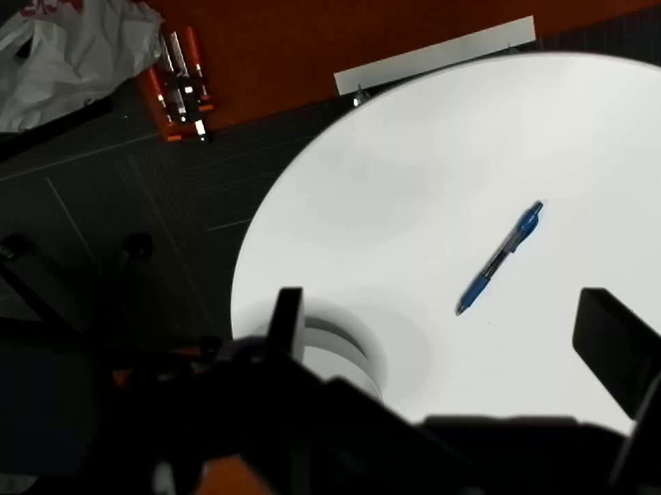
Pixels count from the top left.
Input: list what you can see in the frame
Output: Pen, white table, white round object, plastic bag, red-handled tools, white strip, black gripper, dark floor.
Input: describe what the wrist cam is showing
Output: A view down past a black gripper at a white table with a few items on it and some clutter on the floor beyond its edge.
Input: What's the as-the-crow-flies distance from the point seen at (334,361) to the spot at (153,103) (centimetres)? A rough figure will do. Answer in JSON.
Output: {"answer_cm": 98}
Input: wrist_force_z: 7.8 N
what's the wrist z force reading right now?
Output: 7.8 N
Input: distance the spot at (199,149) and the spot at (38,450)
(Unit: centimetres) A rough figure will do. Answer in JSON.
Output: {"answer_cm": 80}
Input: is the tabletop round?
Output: Yes, it looks round.
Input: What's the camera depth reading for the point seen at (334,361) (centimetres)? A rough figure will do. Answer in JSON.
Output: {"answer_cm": 49}
